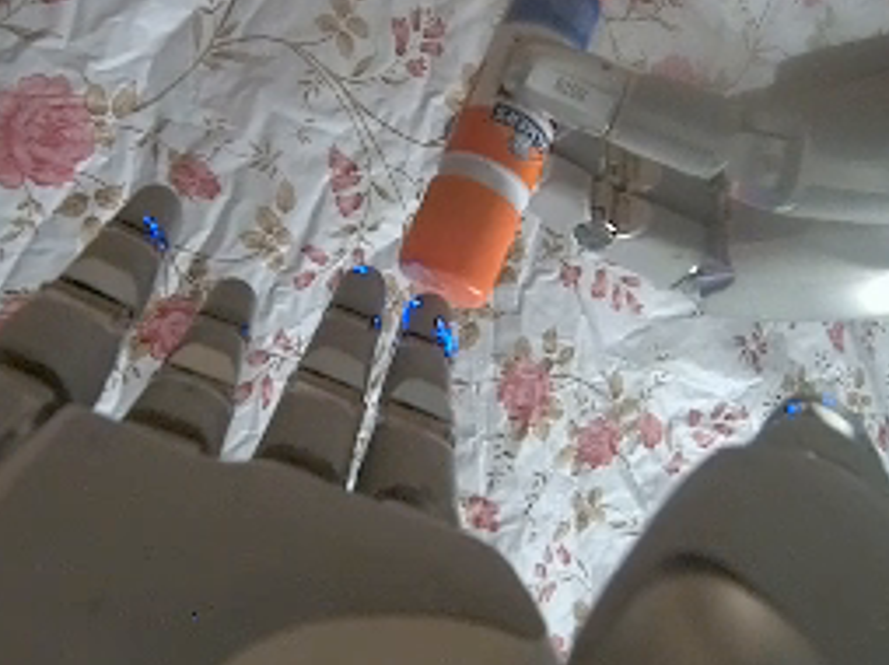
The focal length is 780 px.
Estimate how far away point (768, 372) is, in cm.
83.5
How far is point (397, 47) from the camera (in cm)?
67.6
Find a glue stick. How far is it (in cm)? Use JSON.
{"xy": [463, 229], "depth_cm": 20.4}
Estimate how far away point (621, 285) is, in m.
0.754
